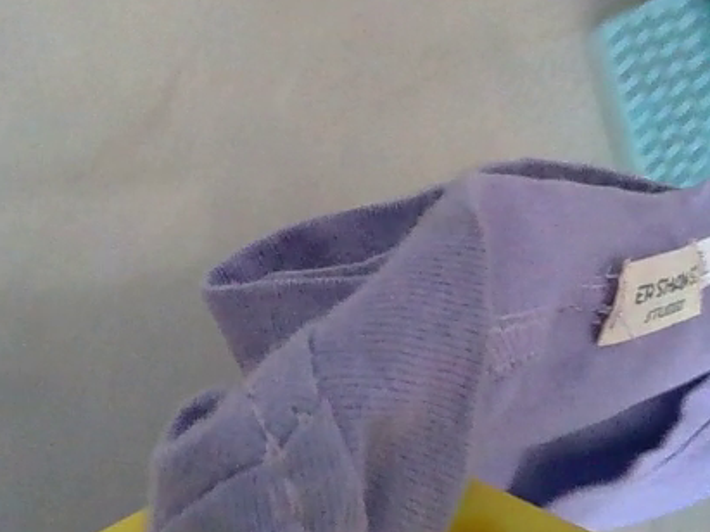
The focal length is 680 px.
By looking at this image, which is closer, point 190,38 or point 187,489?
point 187,489

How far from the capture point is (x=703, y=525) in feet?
1.866

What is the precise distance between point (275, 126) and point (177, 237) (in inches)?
2.80

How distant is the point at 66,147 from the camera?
22.2 centimetres

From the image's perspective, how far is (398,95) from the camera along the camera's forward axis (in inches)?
13.82

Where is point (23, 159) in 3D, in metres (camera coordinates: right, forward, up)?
(-0.107, 0.212, 0.034)

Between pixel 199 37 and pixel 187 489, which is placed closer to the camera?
pixel 187 489

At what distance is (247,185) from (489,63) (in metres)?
0.214

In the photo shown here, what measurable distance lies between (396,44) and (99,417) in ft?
0.783

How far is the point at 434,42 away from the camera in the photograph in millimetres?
380

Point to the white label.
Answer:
(660, 297)

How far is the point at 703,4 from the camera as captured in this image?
47.0 centimetres

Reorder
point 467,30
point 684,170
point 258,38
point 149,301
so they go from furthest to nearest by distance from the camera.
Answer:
point 684,170 > point 467,30 > point 258,38 > point 149,301

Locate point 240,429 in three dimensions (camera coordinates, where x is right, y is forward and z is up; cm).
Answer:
(-1.0, 6.3, -1.5)

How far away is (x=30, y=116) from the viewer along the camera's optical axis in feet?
0.703

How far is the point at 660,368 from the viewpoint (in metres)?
0.174

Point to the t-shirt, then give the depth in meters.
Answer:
(358, 380), 0.066 meters

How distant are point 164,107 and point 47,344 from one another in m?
0.096

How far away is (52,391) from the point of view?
0.212 metres
